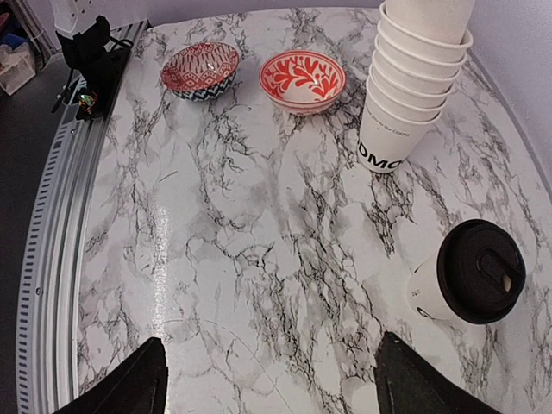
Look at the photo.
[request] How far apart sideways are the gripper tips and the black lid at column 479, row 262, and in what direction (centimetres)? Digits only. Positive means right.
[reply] 16.3
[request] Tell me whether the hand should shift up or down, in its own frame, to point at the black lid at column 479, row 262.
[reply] down
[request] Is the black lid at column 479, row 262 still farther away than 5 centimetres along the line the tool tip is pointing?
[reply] Yes
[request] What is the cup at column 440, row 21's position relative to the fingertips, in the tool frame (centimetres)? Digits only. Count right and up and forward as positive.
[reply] 12.6, 13.7, 14.5
